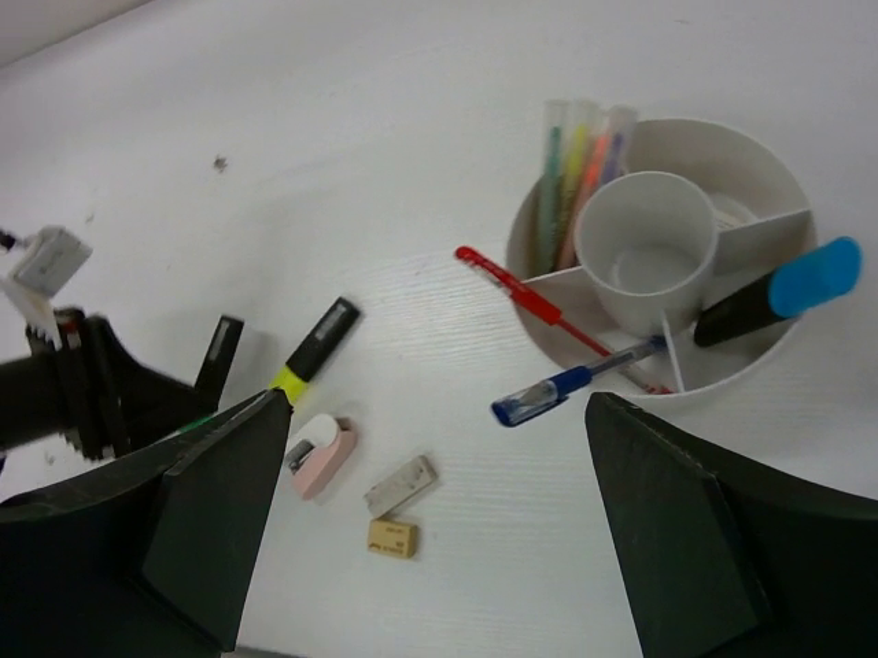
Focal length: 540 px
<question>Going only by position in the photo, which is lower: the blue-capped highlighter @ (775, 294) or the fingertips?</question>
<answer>The fingertips.</answer>
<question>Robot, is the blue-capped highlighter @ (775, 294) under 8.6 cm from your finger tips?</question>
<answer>No.</answer>
